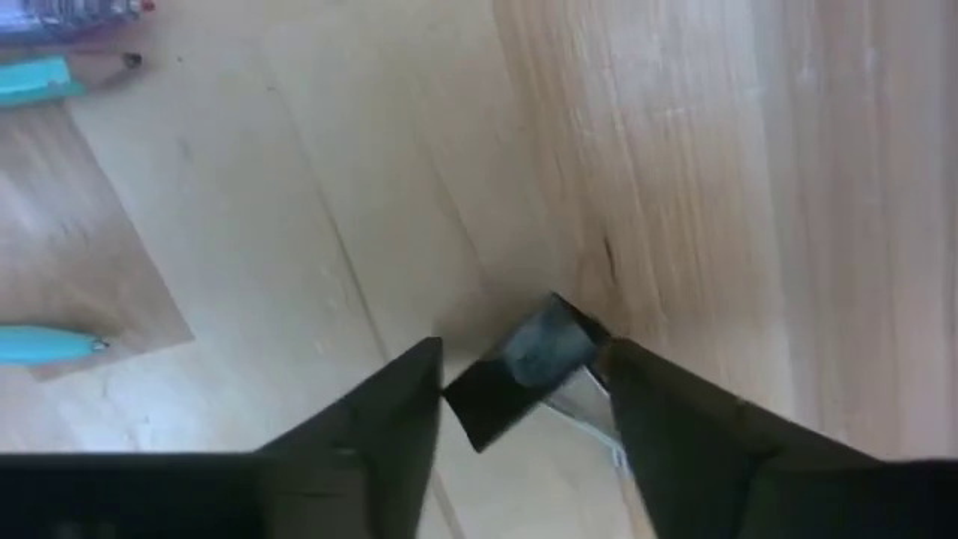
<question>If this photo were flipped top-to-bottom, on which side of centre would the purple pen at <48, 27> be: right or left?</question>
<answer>Left.</answer>
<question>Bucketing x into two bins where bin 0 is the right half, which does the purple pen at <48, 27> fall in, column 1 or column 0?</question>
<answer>Column 1.</answer>
